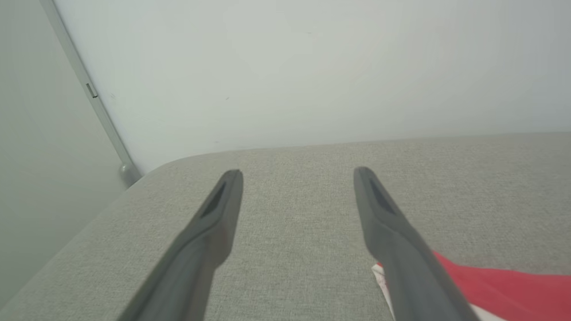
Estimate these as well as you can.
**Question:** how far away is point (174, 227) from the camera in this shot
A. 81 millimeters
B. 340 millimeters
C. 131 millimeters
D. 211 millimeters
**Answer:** B. 340 millimeters

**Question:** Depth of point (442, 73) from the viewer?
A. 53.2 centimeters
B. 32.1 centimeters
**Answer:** A. 53.2 centimeters

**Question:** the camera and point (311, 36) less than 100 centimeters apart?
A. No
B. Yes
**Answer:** B. Yes

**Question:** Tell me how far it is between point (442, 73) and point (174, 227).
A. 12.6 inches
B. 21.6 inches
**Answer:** B. 21.6 inches

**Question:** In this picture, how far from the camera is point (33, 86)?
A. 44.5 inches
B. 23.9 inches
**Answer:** B. 23.9 inches

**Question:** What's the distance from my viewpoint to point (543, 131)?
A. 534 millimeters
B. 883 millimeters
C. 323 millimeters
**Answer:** A. 534 millimeters

